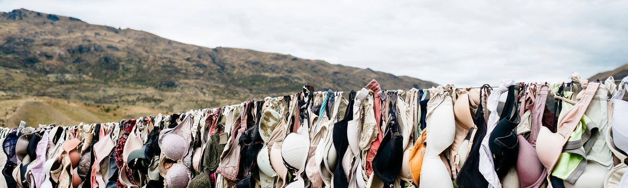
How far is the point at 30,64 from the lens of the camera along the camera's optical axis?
53.6 metres

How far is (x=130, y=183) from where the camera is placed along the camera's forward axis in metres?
4.52

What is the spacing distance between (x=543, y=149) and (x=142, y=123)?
14.6 feet

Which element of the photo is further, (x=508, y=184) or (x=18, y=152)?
(x=18, y=152)

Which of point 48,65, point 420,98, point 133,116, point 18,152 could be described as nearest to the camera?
point 420,98

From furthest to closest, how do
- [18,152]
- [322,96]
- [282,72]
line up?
1. [282,72]
2. [18,152]
3. [322,96]

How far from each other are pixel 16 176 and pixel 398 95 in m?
5.79

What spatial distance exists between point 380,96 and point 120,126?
390 cm

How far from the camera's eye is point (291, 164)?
284cm

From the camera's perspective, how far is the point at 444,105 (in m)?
2.20

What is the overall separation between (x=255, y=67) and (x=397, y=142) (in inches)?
2906

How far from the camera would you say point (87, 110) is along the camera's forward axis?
3123cm

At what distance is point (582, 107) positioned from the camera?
1.79 meters

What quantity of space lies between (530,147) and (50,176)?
5.78m

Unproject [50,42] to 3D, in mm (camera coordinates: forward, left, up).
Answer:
(68000, 44520, 8785)

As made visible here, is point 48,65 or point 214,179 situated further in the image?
point 48,65

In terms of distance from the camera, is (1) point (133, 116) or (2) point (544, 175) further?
(1) point (133, 116)

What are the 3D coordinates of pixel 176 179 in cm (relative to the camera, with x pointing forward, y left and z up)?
(397, 136, -85)

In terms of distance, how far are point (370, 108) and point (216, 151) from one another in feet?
5.82

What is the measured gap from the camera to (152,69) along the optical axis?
55062mm

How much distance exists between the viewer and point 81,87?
1668 inches

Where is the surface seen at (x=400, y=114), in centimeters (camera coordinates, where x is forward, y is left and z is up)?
(244, -53, -13)

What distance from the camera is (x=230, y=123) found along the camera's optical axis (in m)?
3.81
